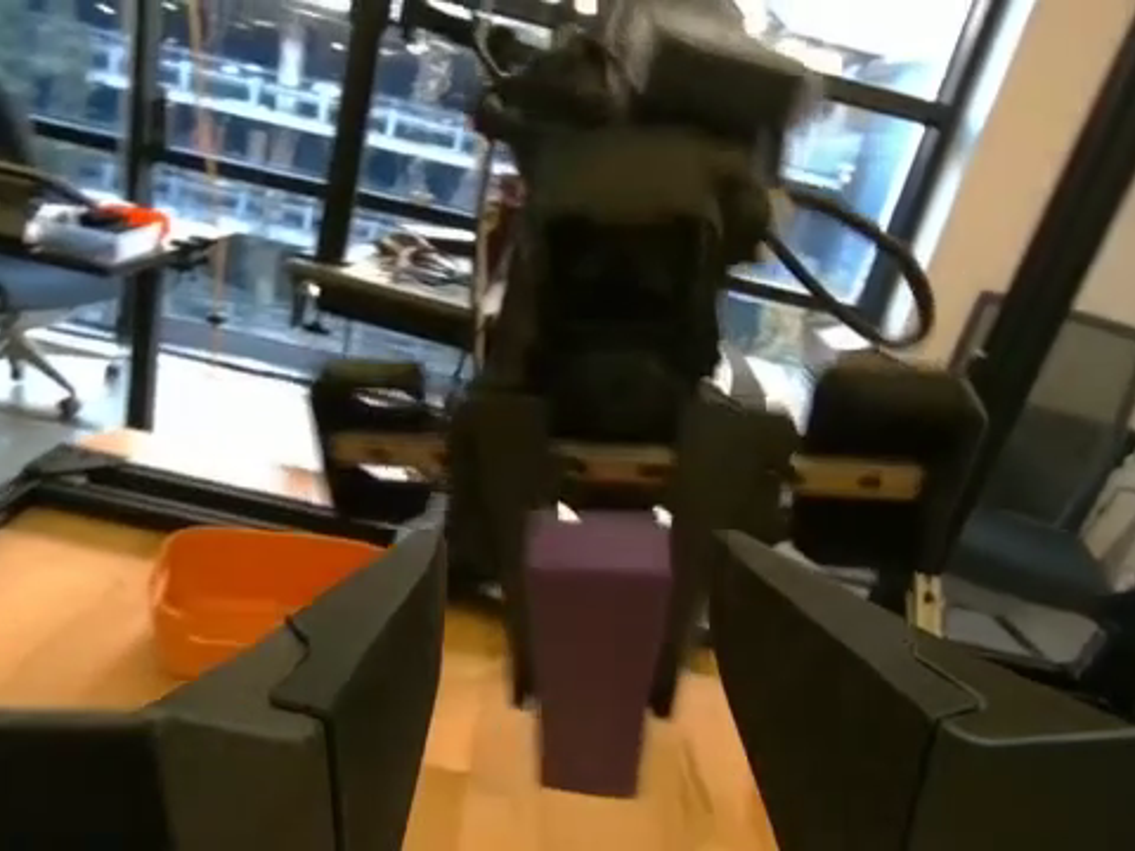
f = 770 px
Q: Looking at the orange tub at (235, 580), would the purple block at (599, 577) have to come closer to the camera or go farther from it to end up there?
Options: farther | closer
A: farther
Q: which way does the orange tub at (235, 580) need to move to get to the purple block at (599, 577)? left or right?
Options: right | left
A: right
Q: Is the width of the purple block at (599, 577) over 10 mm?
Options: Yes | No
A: Yes
